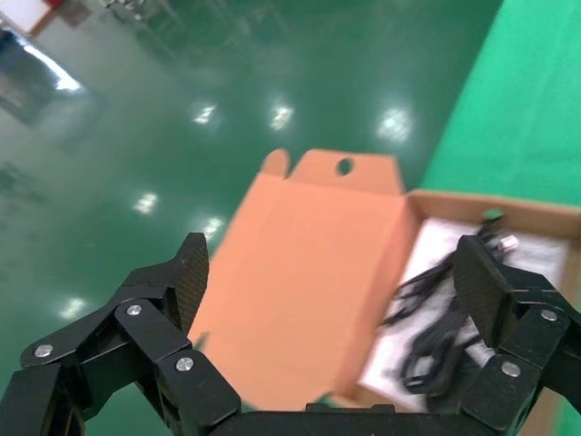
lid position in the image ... [304, 262]
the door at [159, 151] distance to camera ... can't see any door
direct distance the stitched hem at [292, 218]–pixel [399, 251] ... no stitched hem in this image
